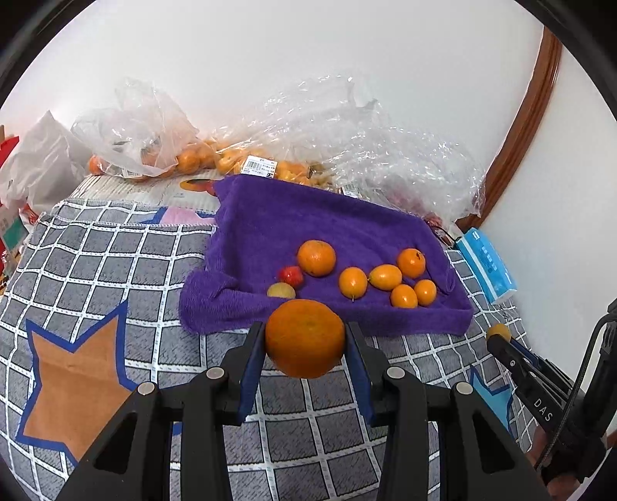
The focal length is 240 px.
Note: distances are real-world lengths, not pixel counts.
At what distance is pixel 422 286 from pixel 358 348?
224mm

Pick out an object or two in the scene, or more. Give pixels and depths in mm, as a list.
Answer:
- small red fruit (290,275): 225 mm
- purple towel (309,216): 339 mm

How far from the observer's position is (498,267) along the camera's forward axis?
34.0 centimetres

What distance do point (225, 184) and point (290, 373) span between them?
0.27m

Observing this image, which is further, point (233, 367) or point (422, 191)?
point (422, 191)

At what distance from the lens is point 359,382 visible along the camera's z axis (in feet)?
0.27

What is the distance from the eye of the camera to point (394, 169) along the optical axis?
13.99 inches

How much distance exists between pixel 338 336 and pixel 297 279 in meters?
0.12

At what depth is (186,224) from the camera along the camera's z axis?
10.04 inches

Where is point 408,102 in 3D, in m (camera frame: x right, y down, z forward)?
(0.222, -0.352, 0.376)

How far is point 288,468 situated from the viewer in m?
0.12

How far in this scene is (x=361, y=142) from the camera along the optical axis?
1.191ft

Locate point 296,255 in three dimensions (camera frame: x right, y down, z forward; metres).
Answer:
(-0.009, -0.014, 0.274)

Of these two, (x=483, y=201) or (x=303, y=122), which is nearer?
(x=303, y=122)

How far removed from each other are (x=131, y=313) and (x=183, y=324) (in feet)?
0.18

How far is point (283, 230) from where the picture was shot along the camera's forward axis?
299 millimetres

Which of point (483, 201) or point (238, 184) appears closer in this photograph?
point (238, 184)

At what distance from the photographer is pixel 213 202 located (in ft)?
1.00
